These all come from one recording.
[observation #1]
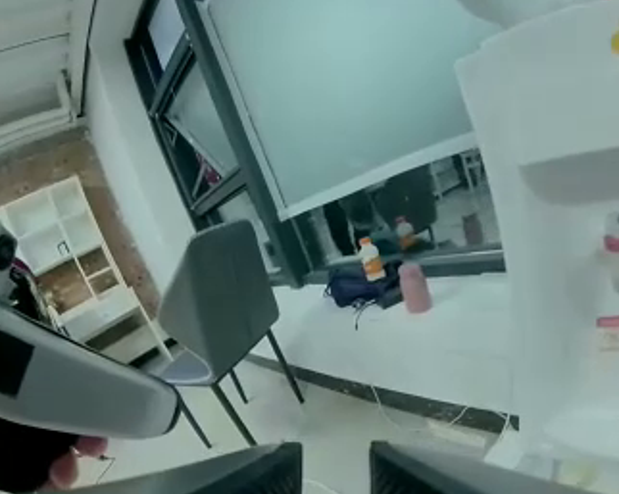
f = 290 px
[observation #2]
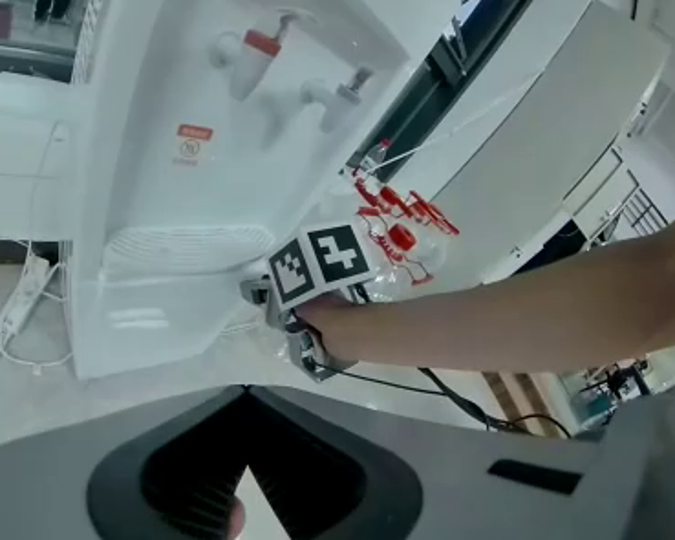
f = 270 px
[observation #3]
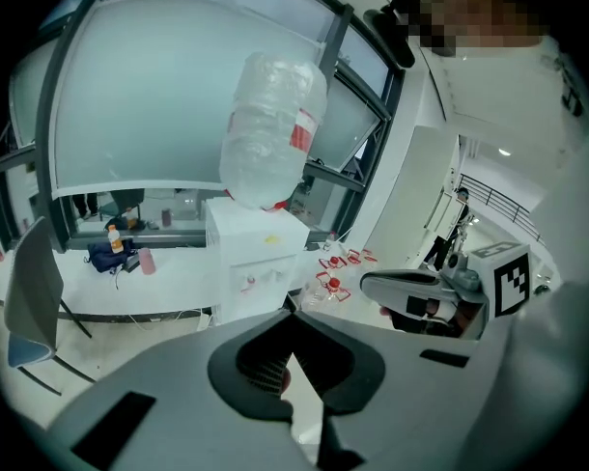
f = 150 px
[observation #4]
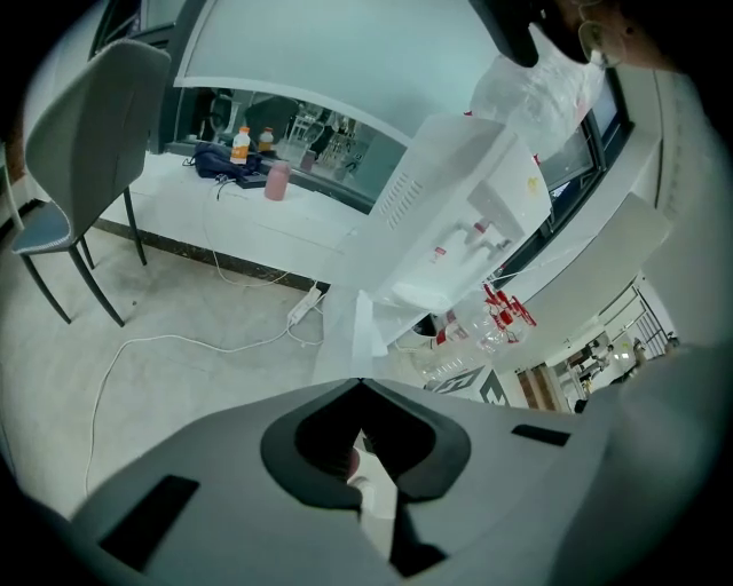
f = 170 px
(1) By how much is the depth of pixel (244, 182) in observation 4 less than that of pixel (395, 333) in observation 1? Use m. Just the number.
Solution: 0.278
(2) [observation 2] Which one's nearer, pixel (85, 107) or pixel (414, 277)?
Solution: pixel (85, 107)
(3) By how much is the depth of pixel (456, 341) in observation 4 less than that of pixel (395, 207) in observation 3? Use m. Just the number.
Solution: 0.455
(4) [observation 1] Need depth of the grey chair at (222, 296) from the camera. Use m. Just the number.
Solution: 0.797
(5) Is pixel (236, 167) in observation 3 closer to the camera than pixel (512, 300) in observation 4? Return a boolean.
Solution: True
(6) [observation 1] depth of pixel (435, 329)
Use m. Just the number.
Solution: 0.676
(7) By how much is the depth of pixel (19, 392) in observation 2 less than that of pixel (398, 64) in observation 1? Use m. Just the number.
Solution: 0.560
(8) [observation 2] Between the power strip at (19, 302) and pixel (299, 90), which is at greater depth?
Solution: power strip at (19, 302)
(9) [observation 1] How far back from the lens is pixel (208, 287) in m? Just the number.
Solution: 0.749
